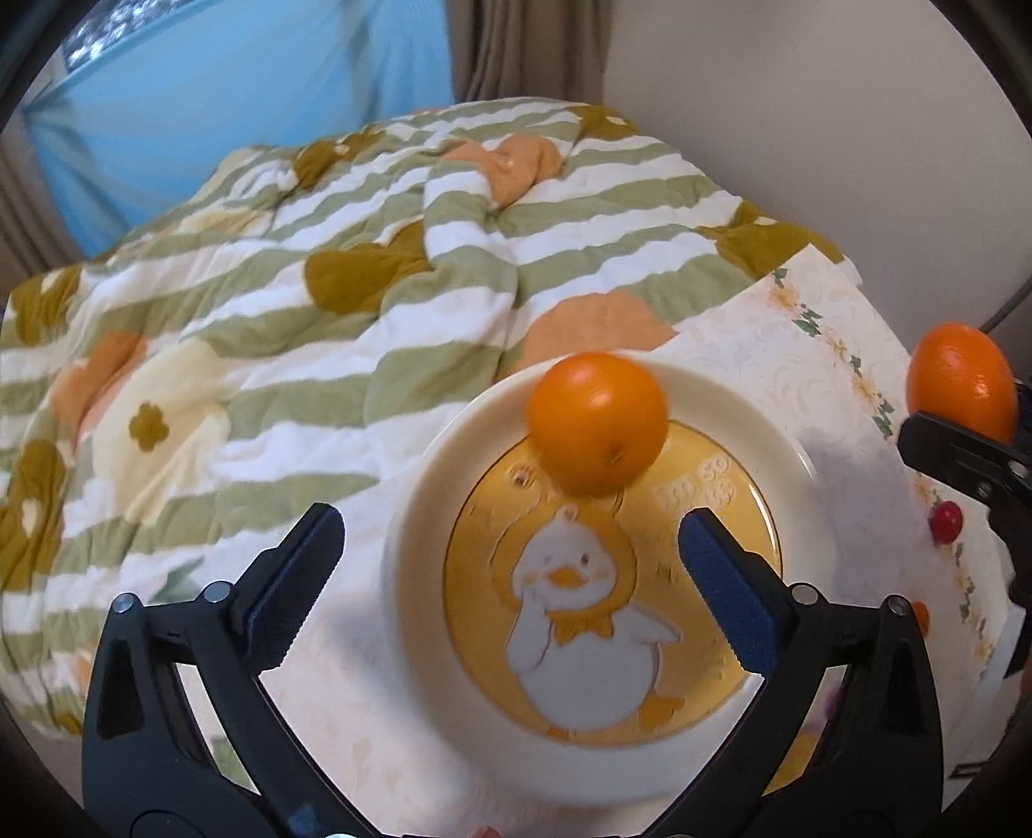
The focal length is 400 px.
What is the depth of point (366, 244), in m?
0.541
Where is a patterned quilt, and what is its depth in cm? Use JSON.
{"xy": [274, 347], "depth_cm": 44.8}
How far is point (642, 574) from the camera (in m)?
0.158
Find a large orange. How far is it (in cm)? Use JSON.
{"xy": [596, 411], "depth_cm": 14.4}
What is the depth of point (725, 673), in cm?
13.0
